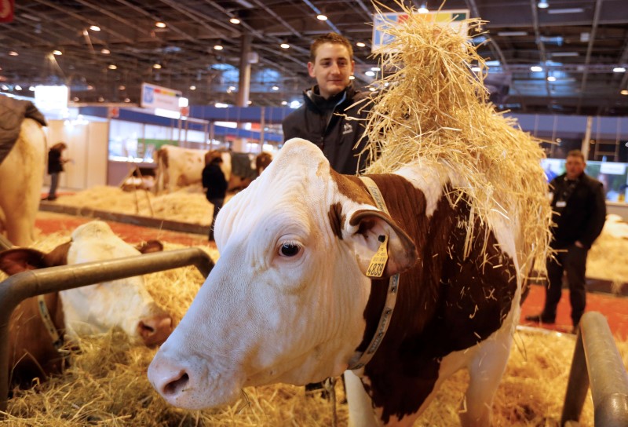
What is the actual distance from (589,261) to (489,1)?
615 centimetres

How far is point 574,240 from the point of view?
17.0 feet

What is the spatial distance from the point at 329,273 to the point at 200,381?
1.32 feet

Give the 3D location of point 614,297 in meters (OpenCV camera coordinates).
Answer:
(3.87, 1.08, 6.18)

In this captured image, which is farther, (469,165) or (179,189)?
(179,189)

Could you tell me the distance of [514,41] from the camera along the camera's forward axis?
42.9ft

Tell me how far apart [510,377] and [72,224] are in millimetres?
8480

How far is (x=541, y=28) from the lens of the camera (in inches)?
470

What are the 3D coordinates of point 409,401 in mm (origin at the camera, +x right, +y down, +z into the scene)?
(323, 636, 1624)

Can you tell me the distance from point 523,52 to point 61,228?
13.1m

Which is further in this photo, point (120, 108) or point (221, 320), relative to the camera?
point (120, 108)

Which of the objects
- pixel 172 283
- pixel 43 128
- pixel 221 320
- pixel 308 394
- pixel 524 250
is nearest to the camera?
pixel 221 320

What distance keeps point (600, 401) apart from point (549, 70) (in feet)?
57.2

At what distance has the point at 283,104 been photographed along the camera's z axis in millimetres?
22203

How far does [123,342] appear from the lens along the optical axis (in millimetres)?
2250

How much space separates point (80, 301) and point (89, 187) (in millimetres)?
14355

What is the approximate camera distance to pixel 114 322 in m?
2.30

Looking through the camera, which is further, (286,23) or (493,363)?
(286,23)

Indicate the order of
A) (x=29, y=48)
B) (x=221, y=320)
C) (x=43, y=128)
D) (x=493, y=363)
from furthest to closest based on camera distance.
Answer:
(x=29, y=48)
(x=43, y=128)
(x=493, y=363)
(x=221, y=320)

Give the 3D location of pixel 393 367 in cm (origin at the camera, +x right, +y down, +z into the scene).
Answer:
(26, 50, 157)

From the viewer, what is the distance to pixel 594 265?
7.23 metres

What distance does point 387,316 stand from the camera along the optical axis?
1.39m

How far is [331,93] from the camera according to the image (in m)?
2.51
